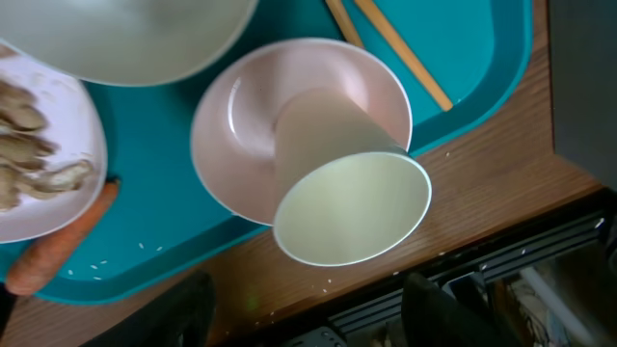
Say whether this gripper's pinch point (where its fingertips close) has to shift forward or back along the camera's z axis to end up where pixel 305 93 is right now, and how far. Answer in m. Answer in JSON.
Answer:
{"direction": "forward", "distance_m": 0.089}

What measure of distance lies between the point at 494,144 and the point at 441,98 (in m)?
0.07

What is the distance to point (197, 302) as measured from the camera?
0.08 metres

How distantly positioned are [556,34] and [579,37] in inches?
0.55

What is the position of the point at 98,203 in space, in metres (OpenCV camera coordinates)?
(-0.143, 0.020, 0.211)

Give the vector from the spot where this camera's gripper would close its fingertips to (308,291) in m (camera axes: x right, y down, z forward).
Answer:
(0.000, 0.094, 0.247)

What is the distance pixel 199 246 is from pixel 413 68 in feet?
0.70

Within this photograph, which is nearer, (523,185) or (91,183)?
(91,183)

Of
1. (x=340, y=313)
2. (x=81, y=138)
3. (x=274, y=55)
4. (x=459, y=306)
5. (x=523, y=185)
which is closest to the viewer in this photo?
(x=459, y=306)

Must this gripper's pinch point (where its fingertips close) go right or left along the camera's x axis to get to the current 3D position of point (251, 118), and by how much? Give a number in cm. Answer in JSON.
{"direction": "left", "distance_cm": 3.5}

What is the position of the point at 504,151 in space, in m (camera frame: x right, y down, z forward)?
(0.162, -0.019, 0.259)

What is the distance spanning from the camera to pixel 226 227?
257mm

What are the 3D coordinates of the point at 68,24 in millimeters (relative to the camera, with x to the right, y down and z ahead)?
(-105, -65, 135)

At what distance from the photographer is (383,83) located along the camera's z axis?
0.17 m

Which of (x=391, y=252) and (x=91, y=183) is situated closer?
(x=91, y=183)

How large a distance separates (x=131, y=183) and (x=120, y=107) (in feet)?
0.20

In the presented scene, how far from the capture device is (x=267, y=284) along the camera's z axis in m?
0.32

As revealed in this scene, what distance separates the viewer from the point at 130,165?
0.21 m

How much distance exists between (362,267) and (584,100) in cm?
23.0

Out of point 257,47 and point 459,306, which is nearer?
point 459,306

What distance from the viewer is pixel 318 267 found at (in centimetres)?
31.8

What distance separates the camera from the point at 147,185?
0.738 feet

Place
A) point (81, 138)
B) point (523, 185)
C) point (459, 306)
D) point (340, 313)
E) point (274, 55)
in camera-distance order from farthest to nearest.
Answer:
1. point (340, 313)
2. point (523, 185)
3. point (81, 138)
4. point (274, 55)
5. point (459, 306)

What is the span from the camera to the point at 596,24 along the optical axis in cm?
17.3

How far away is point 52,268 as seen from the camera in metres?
0.23

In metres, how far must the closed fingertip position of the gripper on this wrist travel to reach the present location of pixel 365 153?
0.05

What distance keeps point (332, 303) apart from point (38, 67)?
12.88 inches
